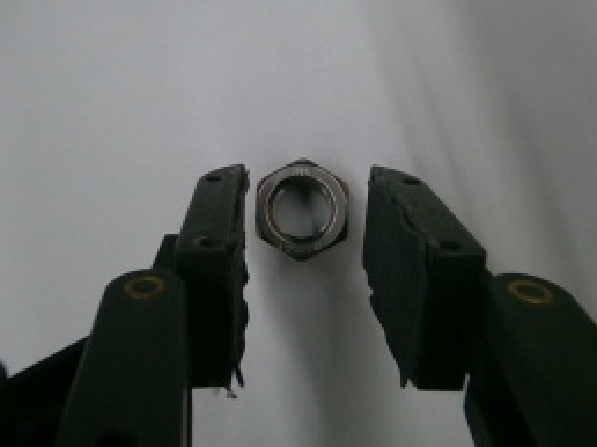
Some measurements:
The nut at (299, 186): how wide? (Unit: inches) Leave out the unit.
0.7
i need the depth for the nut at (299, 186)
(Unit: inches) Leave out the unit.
4.9
